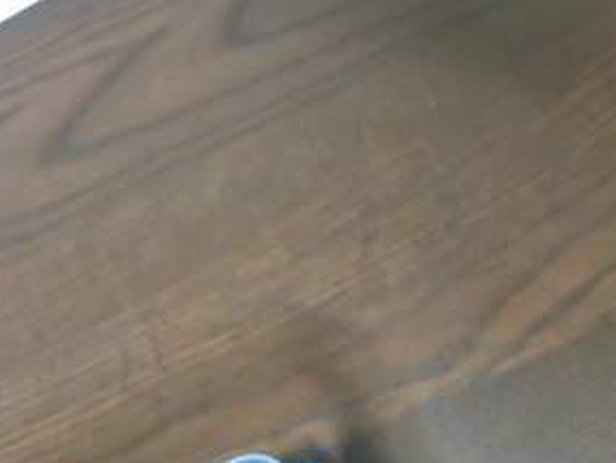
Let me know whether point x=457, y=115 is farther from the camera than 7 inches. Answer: Yes
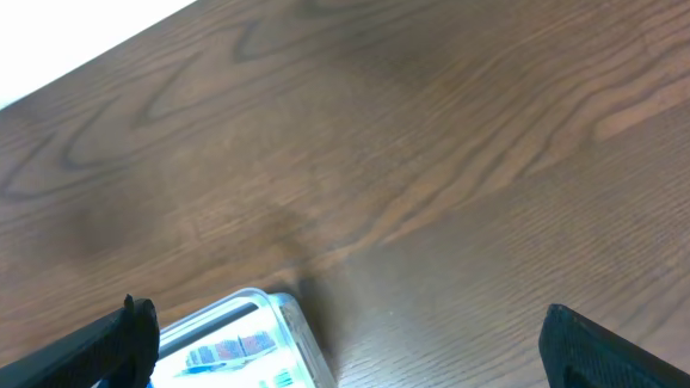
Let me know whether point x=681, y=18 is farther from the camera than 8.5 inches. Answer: Yes
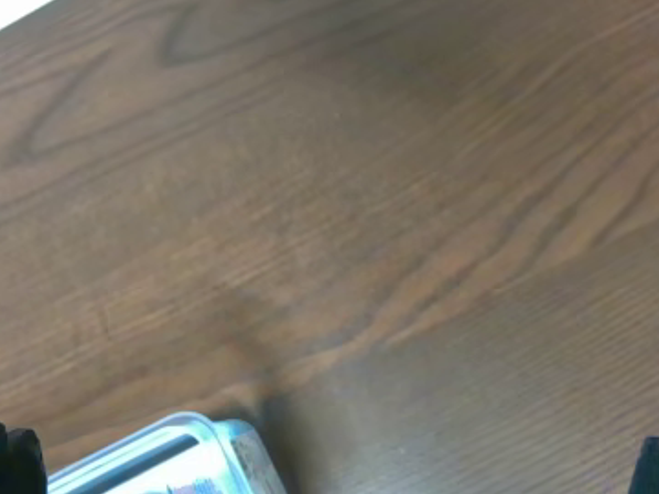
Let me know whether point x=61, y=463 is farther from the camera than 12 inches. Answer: Yes
